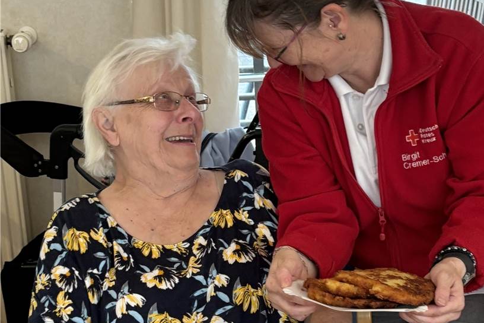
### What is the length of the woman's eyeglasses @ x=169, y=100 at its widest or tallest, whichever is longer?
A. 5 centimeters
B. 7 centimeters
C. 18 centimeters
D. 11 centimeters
C. 18 centimeters

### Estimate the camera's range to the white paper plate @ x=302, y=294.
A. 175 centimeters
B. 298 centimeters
A. 175 centimeters

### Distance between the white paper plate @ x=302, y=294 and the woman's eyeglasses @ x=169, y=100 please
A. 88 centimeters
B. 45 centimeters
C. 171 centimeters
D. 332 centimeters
B. 45 centimeters

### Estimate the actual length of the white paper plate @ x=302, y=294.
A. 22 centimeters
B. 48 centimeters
A. 22 centimeters

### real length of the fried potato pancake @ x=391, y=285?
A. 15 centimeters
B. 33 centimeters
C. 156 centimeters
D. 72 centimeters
A. 15 centimeters

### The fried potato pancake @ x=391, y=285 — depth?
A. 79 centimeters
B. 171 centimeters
B. 171 centimeters

